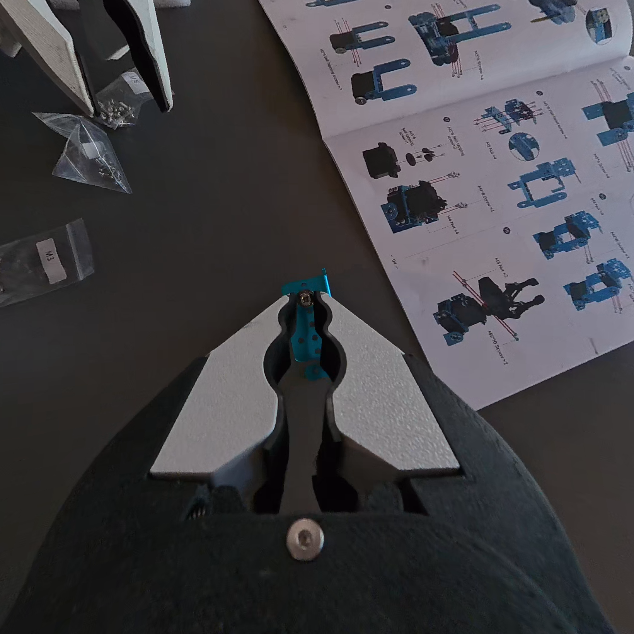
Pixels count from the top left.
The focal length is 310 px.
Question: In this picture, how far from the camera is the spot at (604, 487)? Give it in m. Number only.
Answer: 0.183

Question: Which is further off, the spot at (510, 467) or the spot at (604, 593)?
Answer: spot at (604, 593)

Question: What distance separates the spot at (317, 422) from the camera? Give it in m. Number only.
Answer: 0.178

